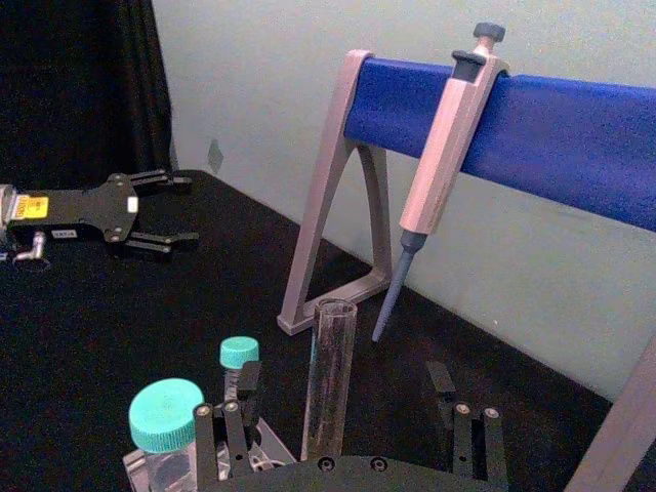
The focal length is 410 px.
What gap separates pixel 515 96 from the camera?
25.2 centimetres

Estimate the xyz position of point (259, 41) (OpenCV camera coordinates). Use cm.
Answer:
(-10.0, -31.3, 61.3)

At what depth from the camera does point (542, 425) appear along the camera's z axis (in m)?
0.340

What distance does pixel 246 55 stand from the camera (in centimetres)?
64.9

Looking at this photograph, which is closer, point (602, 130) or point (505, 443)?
point (602, 130)

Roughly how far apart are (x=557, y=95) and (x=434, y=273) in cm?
27.7

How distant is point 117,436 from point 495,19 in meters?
0.469

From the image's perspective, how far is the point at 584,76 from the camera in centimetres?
31.6

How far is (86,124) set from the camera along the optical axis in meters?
0.868

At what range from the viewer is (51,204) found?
0.349 meters

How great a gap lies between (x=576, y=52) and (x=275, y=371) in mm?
373

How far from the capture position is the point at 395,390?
1.205ft

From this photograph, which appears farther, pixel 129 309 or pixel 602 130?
pixel 129 309

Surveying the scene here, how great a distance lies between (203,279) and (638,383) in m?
0.441

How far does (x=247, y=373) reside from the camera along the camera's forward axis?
15.2 centimetres

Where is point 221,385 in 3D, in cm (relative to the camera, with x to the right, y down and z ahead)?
(-9.3, 12.6, 36.2)

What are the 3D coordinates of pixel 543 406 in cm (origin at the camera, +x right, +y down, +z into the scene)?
(19.5, 14.3, 35.8)

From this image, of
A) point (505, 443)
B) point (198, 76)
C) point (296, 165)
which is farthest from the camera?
point (198, 76)

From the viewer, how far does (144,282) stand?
499 mm

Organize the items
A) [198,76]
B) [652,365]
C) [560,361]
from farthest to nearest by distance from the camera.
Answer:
1. [198,76]
2. [560,361]
3. [652,365]

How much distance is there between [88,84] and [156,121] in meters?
0.147

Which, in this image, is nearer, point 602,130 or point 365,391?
point 602,130

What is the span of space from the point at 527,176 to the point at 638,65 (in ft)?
0.460
